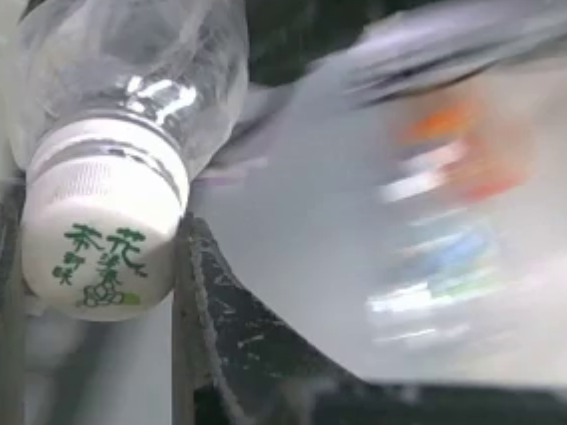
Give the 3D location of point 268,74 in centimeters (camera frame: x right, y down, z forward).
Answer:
(-0.4, -3.5, 19.8)

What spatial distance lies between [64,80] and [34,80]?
11mm

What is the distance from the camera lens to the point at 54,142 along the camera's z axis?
5.46 inches

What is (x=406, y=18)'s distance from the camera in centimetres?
17.8

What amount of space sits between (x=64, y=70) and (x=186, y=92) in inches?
1.01

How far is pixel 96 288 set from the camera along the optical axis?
0.101m

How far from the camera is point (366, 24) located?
0.599ft

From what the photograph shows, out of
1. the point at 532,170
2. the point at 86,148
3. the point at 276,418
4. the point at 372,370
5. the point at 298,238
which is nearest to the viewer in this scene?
the point at 276,418

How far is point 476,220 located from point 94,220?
915mm

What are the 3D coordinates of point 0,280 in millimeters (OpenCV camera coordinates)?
(-38, 9, 102)

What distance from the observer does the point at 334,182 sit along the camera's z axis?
778 millimetres

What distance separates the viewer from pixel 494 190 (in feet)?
3.269

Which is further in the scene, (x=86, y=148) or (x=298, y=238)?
(x=298, y=238)

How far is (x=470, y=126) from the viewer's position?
98.5 centimetres

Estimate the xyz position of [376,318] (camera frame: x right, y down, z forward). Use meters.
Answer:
(0.086, 0.101, 0.800)

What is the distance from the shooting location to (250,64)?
0.638 feet

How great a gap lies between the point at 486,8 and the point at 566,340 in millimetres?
888

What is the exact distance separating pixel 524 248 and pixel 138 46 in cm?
90.4

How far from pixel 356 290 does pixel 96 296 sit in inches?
27.19

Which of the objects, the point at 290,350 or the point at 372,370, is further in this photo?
the point at 372,370

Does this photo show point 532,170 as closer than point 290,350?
No

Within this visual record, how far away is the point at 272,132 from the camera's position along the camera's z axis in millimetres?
677

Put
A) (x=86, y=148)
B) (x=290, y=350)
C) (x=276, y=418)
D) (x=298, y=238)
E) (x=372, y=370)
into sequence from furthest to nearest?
(x=372, y=370), (x=298, y=238), (x=86, y=148), (x=290, y=350), (x=276, y=418)
